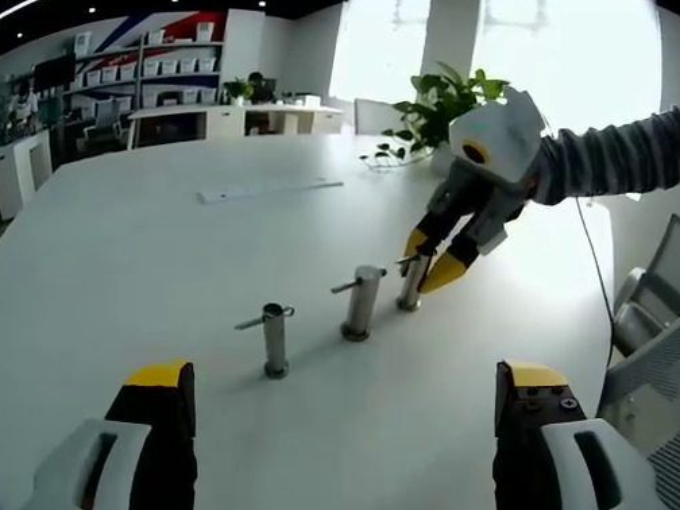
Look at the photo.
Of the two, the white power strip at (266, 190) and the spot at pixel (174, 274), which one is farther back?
the white power strip at (266, 190)

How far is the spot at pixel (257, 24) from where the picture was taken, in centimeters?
393.5 cm

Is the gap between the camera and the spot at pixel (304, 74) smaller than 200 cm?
nope

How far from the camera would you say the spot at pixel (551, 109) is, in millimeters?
1739 mm

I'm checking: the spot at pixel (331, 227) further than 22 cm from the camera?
yep

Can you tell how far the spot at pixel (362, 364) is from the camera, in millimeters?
220 mm

